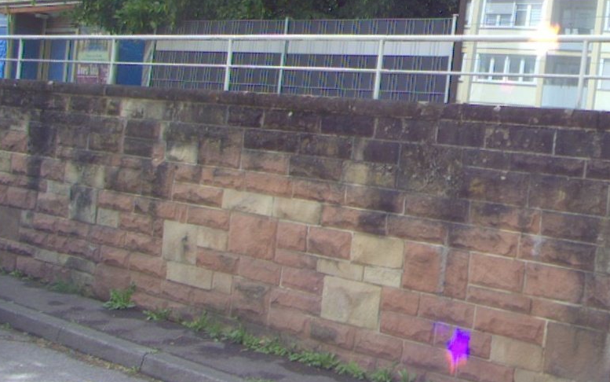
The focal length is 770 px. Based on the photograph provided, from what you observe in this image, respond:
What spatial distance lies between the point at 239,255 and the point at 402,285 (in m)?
1.55

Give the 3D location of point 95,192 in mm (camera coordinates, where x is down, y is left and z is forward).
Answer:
(20, 1818, 7486)

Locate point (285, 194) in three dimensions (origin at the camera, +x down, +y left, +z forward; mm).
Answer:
(29, 126, 5913)

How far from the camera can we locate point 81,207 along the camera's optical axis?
7.59 meters

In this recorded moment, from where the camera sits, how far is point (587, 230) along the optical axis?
422cm

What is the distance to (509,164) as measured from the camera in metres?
4.59

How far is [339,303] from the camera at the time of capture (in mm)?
5488

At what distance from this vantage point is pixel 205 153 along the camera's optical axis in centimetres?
649

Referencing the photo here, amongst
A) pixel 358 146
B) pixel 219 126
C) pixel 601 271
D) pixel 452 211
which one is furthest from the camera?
pixel 219 126

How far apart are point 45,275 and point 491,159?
16.2 feet

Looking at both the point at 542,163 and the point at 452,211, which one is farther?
the point at 452,211

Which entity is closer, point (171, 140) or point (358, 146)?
point (358, 146)

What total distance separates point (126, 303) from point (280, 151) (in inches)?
83.2

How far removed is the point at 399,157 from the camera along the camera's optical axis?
5171 millimetres

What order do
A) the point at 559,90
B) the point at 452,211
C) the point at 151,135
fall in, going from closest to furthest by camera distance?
1. the point at 452,211
2. the point at 151,135
3. the point at 559,90

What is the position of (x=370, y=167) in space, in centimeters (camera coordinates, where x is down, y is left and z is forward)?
(-15, -45, 538)

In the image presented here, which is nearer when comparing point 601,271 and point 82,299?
point 601,271

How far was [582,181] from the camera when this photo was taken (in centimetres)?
427

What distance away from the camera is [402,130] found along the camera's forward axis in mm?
5183

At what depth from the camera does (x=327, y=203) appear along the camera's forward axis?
18.4ft

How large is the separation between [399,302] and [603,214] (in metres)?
1.52

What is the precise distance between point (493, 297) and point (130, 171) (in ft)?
12.3

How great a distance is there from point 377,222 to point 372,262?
273mm
